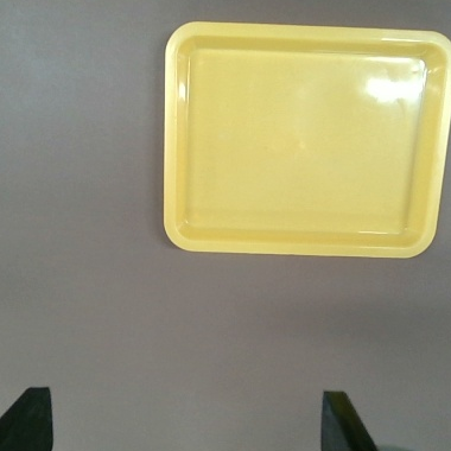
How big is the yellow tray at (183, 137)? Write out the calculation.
Real size ≈ 33.9 cm
Edges: (163, 135), (446, 145)
Size in the image = √((446 - 163)² + (145 - 135)²) = 283 px
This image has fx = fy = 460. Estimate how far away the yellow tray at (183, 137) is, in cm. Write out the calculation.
Depth = focal length · real size / size in the image = 460 · 33.9 / 283 = 55.1 cm
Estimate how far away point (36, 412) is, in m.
0.14
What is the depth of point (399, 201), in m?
0.58
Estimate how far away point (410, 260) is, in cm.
59.9
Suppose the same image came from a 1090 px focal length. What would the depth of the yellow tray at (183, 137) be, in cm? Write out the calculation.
Depth = focal length · real size / size in the image = 1090 · 33.9 / 283 = 130.6 cm
